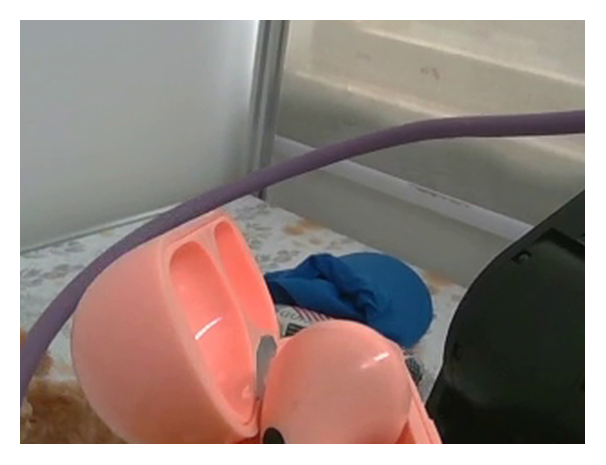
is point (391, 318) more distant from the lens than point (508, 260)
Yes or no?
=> yes
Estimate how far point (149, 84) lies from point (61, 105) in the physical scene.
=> ~12.6 cm
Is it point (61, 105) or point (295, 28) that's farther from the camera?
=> point (295, 28)
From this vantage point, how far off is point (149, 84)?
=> ~89.1 cm
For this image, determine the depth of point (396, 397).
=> ~6.8 cm
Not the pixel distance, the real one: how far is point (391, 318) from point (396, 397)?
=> ~62.9 cm
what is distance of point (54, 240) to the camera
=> ~80.5 cm
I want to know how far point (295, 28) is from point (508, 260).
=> ~89.8 cm
